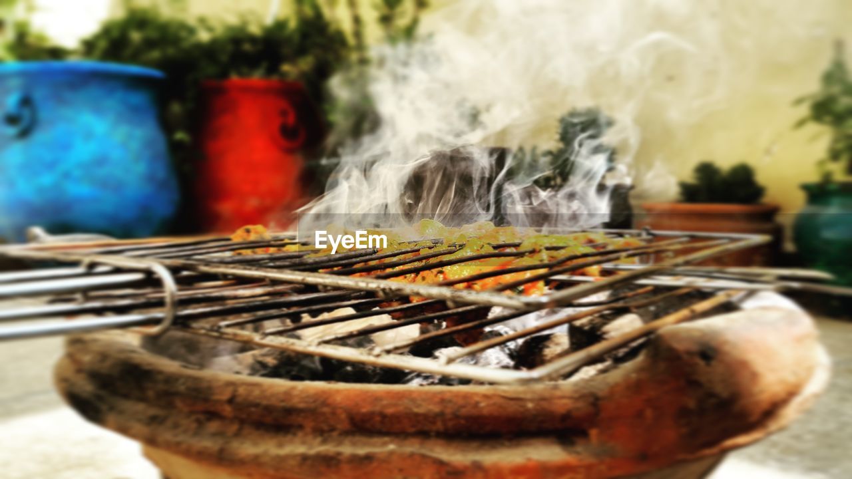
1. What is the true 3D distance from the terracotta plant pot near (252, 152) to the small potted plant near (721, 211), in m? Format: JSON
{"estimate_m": 1.041}
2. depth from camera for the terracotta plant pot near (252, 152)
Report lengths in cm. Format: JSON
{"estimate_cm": 166.0}
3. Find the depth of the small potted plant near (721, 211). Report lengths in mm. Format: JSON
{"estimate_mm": 1615}
